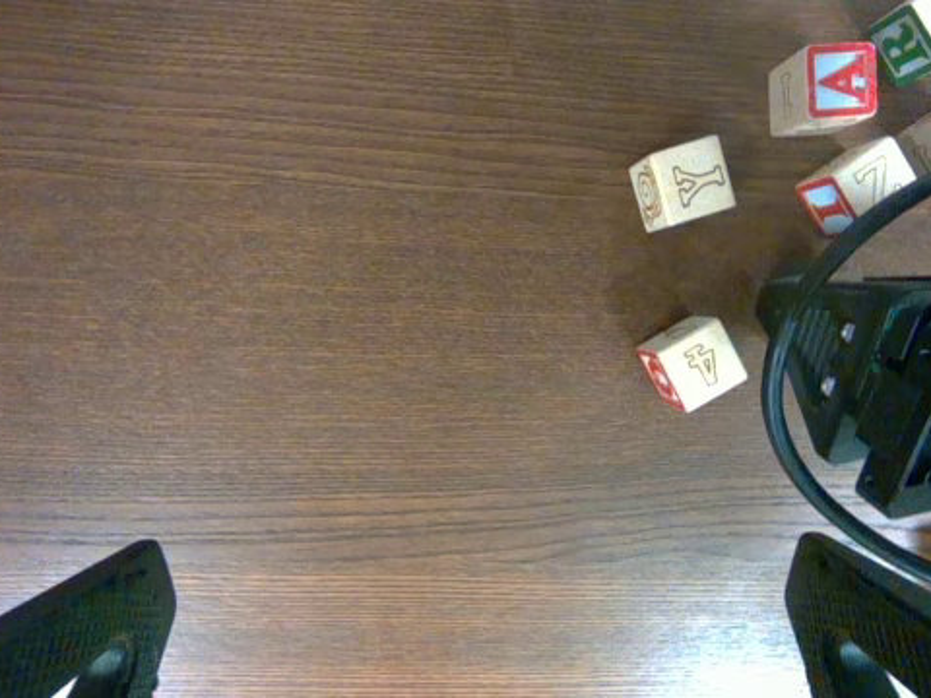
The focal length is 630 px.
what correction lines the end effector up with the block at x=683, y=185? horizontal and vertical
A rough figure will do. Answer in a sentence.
Correction is 8 cm to the right and 2 cm up.
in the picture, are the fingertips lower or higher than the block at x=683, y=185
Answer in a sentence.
The fingertips are lower in the picture.
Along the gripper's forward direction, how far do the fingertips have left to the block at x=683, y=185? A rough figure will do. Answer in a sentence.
It's 19 cm.
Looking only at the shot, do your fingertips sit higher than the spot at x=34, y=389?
No.
